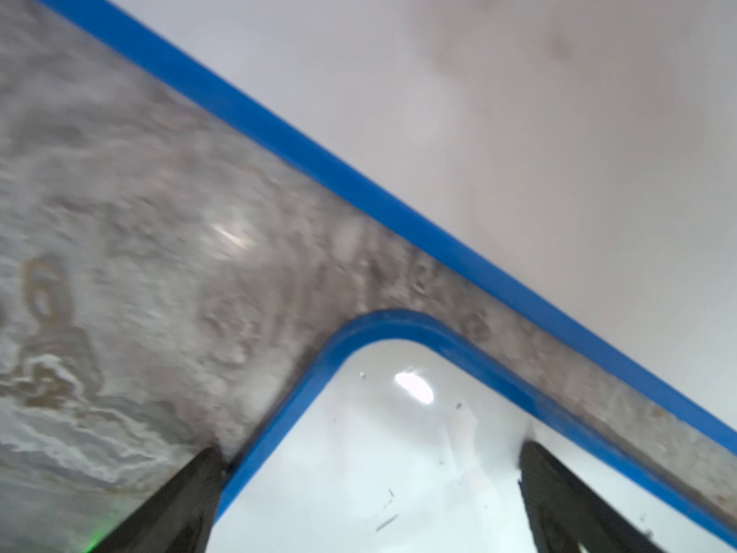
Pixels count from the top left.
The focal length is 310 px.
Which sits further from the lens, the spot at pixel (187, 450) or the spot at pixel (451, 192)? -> The spot at pixel (187, 450)
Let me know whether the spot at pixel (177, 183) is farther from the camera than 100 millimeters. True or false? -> False
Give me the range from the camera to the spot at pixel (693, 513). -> 106 millimeters
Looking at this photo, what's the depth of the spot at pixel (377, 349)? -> 76 millimeters
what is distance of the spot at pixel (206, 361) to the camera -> 79 millimeters
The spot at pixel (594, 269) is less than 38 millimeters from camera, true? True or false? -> False
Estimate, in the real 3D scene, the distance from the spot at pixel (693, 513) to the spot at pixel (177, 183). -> 186 millimeters
